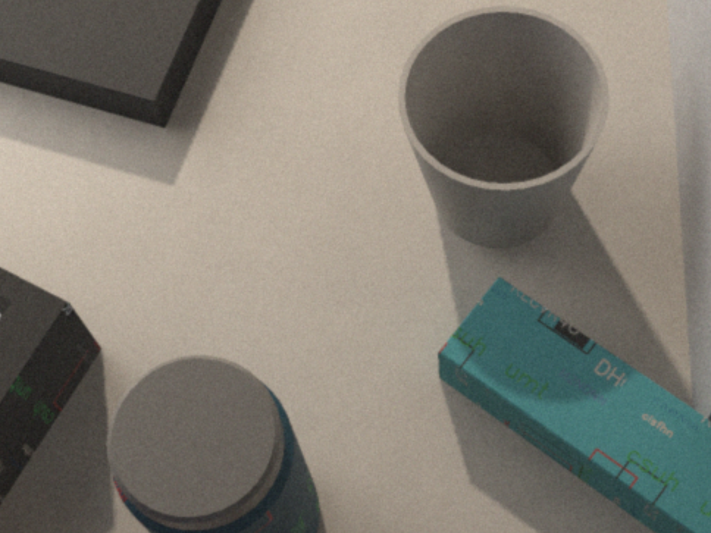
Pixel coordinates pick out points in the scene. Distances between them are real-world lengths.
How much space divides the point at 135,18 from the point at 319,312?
0.179m

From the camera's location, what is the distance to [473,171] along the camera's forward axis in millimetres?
680

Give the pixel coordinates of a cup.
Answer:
(501, 119)

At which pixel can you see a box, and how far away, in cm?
[642, 448], 58.5 cm

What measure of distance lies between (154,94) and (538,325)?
223mm

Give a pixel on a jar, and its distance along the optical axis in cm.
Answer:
(215, 472), 49.8 cm

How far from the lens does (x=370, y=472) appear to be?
0.627 meters

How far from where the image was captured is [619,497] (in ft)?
1.966

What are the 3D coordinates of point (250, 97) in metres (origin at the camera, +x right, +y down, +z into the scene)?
(-0.054, -0.086, 0.710)

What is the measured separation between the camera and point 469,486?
0.621 meters

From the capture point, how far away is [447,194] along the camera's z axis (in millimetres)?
612

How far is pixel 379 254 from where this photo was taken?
0.670 meters

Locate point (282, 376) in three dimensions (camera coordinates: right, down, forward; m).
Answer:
(-0.034, 0.052, 0.649)

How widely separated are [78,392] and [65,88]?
6.23 inches

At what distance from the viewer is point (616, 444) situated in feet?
1.925

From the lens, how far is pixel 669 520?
1.895 feet
